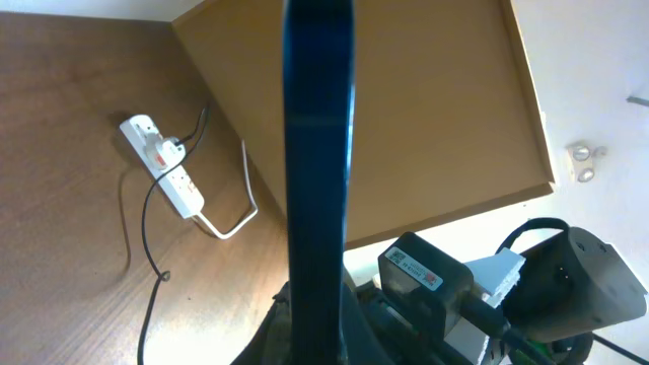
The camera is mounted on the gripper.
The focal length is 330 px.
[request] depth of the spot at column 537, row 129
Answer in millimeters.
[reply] That's 859 millimeters.
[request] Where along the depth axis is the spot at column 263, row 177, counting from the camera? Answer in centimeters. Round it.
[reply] Depth: 104 centimeters.
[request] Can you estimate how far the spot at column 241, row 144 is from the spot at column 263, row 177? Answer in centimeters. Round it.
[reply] approx 12 centimeters
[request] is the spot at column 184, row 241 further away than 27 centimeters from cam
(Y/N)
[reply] Y
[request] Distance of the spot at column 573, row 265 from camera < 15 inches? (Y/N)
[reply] Y
